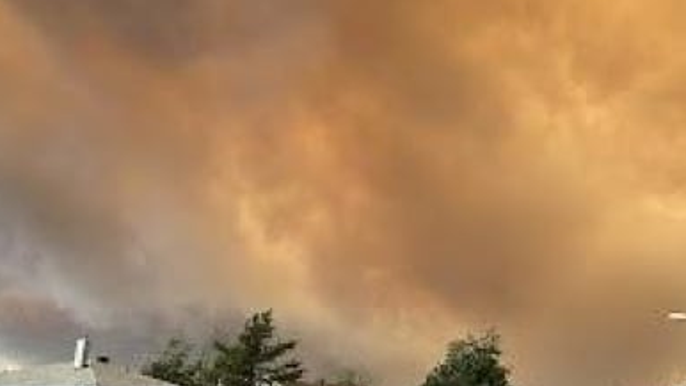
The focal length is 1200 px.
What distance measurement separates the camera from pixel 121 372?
6006 cm

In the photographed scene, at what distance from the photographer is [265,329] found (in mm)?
54380

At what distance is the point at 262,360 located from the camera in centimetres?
5451

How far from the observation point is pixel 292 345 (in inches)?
2148

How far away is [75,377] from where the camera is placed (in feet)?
181

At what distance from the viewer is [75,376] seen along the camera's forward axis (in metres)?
55.6
